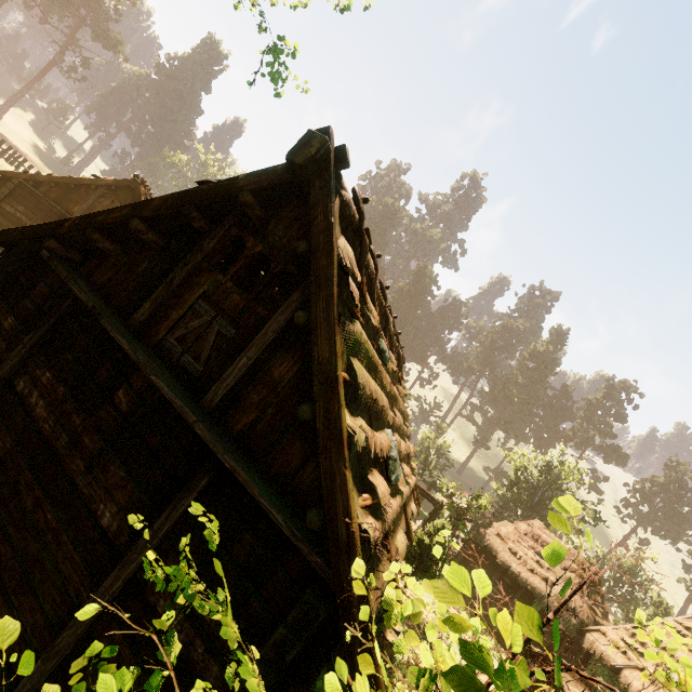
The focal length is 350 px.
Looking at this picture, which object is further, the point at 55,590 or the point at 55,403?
the point at 55,403

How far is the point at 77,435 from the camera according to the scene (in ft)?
16.3

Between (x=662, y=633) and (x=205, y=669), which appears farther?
(x=205, y=669)

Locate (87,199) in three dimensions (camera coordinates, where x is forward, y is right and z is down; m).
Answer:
(20.45, -15.31, -8.66)

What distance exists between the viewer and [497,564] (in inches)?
805

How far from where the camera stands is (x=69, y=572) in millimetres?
4410

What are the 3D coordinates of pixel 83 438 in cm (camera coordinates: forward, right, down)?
(493, -374, 132)

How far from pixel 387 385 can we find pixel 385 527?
352 cm

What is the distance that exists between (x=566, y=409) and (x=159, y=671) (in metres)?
70.5

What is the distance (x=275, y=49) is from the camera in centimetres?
735

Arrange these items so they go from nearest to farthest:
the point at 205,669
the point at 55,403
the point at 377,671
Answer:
the point at 377,671, the point at 205,669, the point at 55,403

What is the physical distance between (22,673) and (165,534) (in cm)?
324

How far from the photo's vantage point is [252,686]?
164 centimetres

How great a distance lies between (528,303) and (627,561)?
49.8 metres

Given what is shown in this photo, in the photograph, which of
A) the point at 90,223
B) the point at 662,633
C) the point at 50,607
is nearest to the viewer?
the point at 662,633

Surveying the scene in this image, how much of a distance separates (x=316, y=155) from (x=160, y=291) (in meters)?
3.30

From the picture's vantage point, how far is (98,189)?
20.5 meters

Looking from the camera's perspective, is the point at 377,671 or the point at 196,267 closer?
the point at 377,671

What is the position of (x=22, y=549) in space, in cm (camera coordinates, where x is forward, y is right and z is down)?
(467, -437, 275)

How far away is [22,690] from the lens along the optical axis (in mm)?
4020

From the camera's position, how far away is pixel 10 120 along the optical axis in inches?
2436

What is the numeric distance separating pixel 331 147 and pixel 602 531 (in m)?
104

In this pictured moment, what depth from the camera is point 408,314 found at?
6306 centimetres
